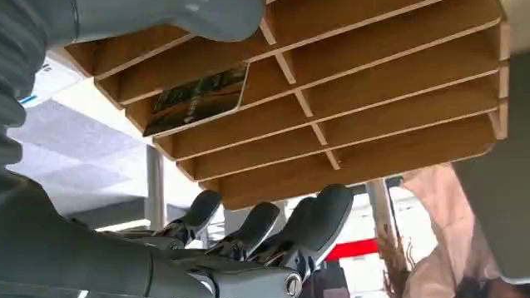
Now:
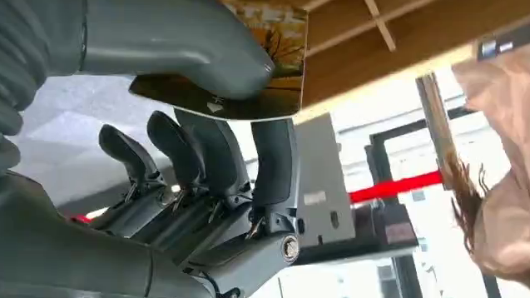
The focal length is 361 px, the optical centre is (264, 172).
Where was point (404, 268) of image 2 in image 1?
out of view
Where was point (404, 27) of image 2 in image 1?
[346, 152]
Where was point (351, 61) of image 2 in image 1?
[303, 171]
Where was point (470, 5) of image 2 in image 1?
[395, 146]
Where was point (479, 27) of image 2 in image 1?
[401, 165]
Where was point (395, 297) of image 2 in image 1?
out of view
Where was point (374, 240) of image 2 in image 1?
out of view
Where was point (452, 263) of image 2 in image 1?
out of view
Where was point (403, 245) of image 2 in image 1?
out of view
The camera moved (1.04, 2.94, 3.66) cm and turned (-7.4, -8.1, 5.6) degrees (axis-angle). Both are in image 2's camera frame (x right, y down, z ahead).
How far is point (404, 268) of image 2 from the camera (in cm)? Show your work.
Same point in image 1: out of view, so can't triangulate
Depth ≈ 325.5 cm
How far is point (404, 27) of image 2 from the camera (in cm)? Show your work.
Same point in image 1: (346, 152)
Lens distortion: small
Without the rotation = (346, 152) rotated by (7.4, 8.1, -5.6) degrees = (399, 92)
Parallax in y = 92 − 27 = 65 px
Pixels from centre = 92 − 172 = -80 px
Depth = (focal length × move down − pixels from centre × move ahead) / parallax = (361 × 2.94 − (-80) × 3.66) / 65 = (1061.34 − (-292.8)) / 65 = 1354.14 / 65 = 20.8 cm
